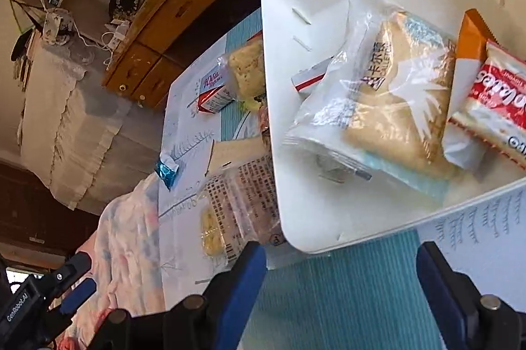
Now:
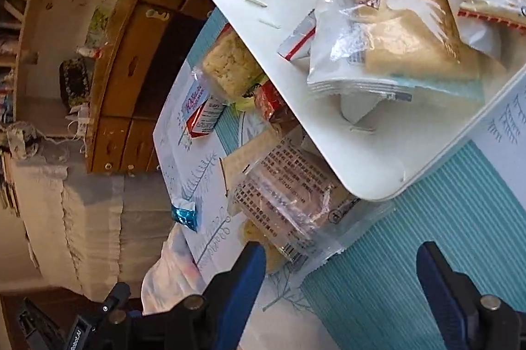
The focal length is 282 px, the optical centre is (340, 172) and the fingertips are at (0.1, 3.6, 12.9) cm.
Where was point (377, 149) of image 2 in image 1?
[335, 202]
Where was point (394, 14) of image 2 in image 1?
[391, 99]
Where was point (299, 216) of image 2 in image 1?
[247, 226]
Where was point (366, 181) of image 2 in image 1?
[302, 231]
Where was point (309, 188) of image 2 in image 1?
[265, 207]
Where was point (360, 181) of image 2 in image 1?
[297, 229]
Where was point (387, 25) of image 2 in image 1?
[377, 109]
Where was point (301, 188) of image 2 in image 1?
[260, 205]
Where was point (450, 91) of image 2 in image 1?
[412, 184]
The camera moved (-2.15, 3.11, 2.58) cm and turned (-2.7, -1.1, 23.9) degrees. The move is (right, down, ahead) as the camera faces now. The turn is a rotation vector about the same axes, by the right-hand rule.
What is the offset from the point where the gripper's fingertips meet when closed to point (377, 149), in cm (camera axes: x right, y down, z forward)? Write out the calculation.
Same point in image 1: (335, 202)
Lens distortion: small
Without the rotation = (335, 202) rotated by (2.7, 1.1, -23.9) degrees = (350, 187)
Parallax in y = 187 - 149 = 38 px
Pixels from centre = 187 - 172 = 15 px
Depth = (focal length * move down - pixels from centre * move ahead) / parallax = (282 * 3.11 - 15 * 2.58) / 38 = (877.02 - 38.7) / 38 = 838.32 / 38 = 22.1 cm
Right of the camera = (x - centre x) * depth / focal length = (377 - 340) * 22.1 / 282 = 2.9 cm
Down from the camera = (y - centre y) * depth / focal length = (149 - 172) * 22.1 / 282 = -1.8 cm
From the fingertips = (right, down, depth) - fingertips = (2.9, -1.8, 22.1) - (0.1, 3.6, 12.9) = (2.8, -5.4, 9.2) cm
Is that point where the fingertips would close? no
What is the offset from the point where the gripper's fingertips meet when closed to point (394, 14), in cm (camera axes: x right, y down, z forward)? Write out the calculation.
Same point in image 1: (391, 99)
Lens distortion: too large to triangulate
Depth by eye ≈ 15.0 cm
Right of the camera ≈ 3.3 cm
Down from the camera ≈ -9.7 cm
From the fingertips = (right, down, depth) - fingertips = (3.3, -9.7, 15.0) - (0.1, 3.6, 12.9) = (3.2, -13.3, 2.1) cm
Is that point where the fingertips would close? no
